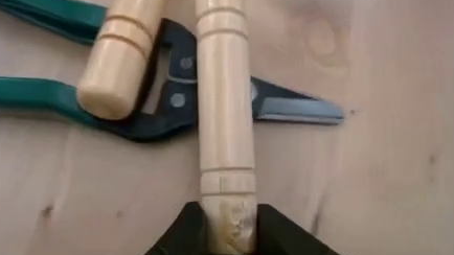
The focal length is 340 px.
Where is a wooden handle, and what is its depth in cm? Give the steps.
Pixel: (108, 90)
Endpoints: (99, 36), (151, 51)
Apparent span = sqrt((151 - 99)**2 + (51 - 36)**2) = 54 px
Real span ~ 1.6 cm
Distance from the camera = focal length * real span / apparent span = 340 * 1.6 / 54 = 10.1 cm
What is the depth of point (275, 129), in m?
0.12
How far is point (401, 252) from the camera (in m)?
0.11
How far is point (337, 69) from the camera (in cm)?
12.4
